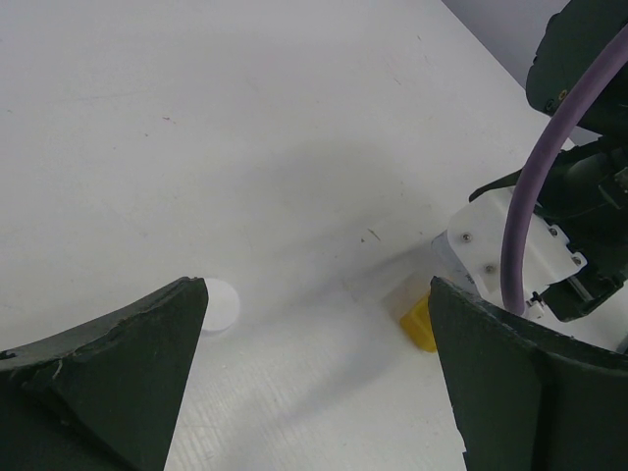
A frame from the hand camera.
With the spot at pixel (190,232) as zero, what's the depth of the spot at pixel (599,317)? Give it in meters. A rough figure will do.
around 0.13 meters

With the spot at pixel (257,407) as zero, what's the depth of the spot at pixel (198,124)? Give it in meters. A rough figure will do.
around 0.10 meters

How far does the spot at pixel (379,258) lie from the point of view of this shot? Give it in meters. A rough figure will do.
around 0.36 meters

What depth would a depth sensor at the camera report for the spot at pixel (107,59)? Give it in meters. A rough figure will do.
around 0.35 meters

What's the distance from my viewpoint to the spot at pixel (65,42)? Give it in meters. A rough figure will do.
around 0.35 meters

